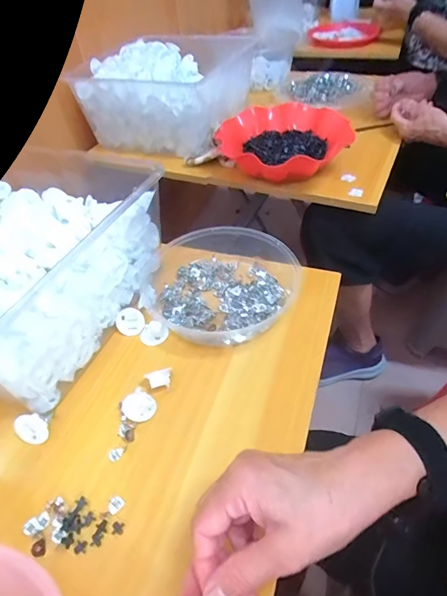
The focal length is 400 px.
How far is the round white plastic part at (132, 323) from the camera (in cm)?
47.3
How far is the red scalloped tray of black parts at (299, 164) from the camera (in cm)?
70.6
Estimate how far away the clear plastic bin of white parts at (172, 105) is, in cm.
82.7
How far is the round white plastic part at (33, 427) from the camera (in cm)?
38.5
